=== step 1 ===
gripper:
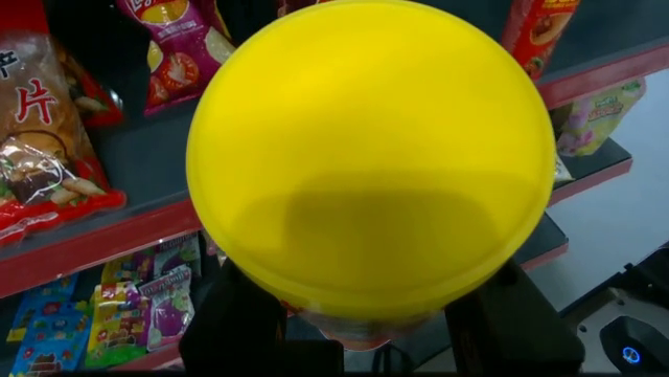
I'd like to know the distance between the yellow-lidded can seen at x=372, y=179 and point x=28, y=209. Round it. Around 16in, point to point.
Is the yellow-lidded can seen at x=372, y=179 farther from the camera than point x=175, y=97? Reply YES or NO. NO
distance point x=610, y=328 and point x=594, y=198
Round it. That's roughly 51in.
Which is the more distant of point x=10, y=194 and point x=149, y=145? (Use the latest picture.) Point x=149, y=145 lies farther out.
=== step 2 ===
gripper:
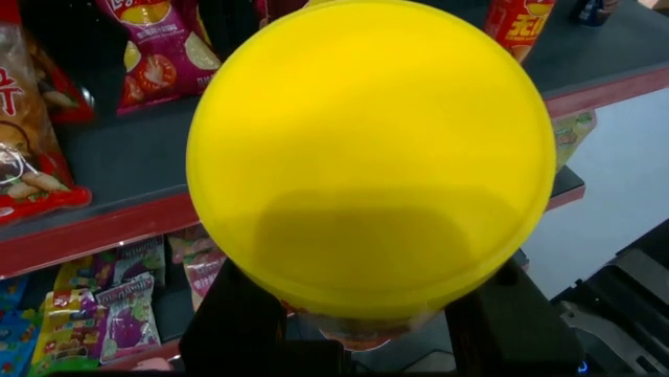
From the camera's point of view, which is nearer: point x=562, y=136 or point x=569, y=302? That's point x=569, y=302.
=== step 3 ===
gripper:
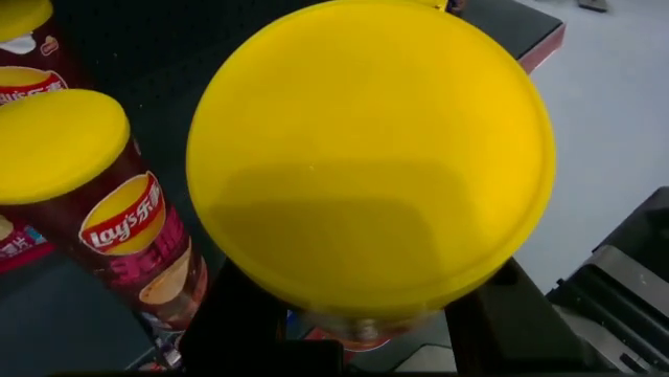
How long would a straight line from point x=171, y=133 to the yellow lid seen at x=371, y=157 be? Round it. That's roughly 17in.
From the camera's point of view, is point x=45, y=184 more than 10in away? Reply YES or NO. NO
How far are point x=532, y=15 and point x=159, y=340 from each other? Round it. Approximately 32in.
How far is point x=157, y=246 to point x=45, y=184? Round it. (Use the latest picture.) About 3in apart.
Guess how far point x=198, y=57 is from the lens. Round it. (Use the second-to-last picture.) Looks like 18in.
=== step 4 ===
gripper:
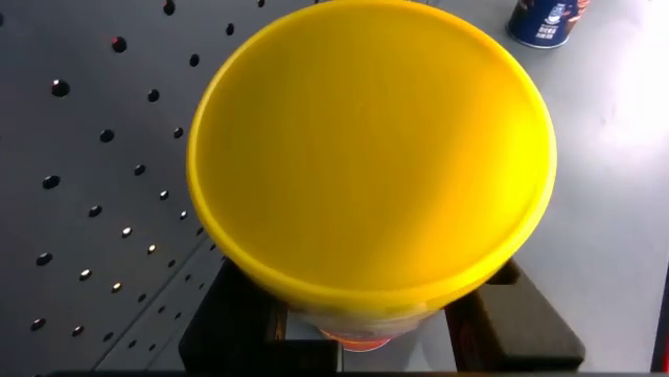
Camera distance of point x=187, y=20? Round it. The depth is 6in.
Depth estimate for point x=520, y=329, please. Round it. 3in.
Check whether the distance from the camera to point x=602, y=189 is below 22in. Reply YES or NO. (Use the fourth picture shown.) YES
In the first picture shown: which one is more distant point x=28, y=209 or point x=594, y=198 Point x=594, y=198 is more distant.
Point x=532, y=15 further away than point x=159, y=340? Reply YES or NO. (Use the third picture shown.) YES
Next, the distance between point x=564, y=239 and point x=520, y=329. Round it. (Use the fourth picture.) About 9in.
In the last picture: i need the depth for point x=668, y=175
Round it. Its depth is about 11in.
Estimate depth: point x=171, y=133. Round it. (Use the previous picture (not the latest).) It's 17in away.
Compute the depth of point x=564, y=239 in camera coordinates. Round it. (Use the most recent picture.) The camera is 10in from point x=564, y=239.
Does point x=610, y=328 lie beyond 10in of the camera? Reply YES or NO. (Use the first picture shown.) YES
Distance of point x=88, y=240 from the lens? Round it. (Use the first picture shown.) That's 13in.
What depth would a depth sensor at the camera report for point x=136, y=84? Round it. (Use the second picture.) Its depth is about 17in.
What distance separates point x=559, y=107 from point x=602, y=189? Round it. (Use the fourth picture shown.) ~4in
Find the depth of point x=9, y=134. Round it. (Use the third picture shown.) Around 6in.
